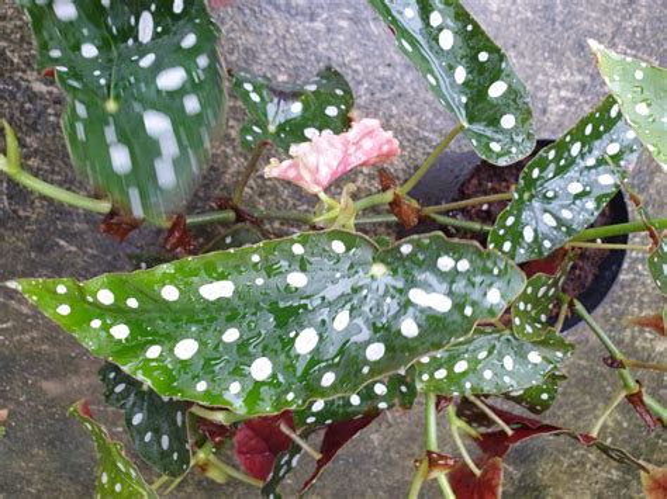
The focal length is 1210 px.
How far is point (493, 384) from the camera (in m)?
0.57
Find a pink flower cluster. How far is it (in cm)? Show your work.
Position in the image: (335, 156)
Endpoints: (268, 177), (393, 137)
Span in pixels = √((393 − 268)² + (177 − 137)²) = 131 px
Physical span ≈ 5.7 cm
Distance from the camera = focal length × physical span / span in pixels = 1210 × 5.7 / 131 = 52.6 cm
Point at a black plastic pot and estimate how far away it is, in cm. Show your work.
Position in the image: (466, 167)
Endpoints: (429, 173), (618, 271)
Span in pixels = √((618 − 429)² + (271 − 173)²) = 213 px
Physical span ≈ 12.1 cm
Distance from the camera = focal length × physical span / span in pixels = 1210 × 12.1 / 213 = 68.7 cm
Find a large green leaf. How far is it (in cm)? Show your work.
Position in the image: (284, 315)
Endpoints: (48, 315), (517, 294)
Span in pixels = √((517 − 48)² + (315 − 294)²) = 469 px
Physical span ≈ 18.9 cm
Distance from the camera = focal length × physical span / span in pixels = 1210 × 18.9 / 469 = 48.8 cm
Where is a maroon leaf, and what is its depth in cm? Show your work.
Position in the image: (542, 429)
Endpoints: (480, 433), (643, 464)
Span in pixels = √((643 − 480)² + (464 − 433)²) = 166 px
Physical span ≈ 8.5 cm
Distance from the camera = focal length × physical span / span in pixels = 1210 × 8.5 / 166 = 62.0 cm
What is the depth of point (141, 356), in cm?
46.9
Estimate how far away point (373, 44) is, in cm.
71.2
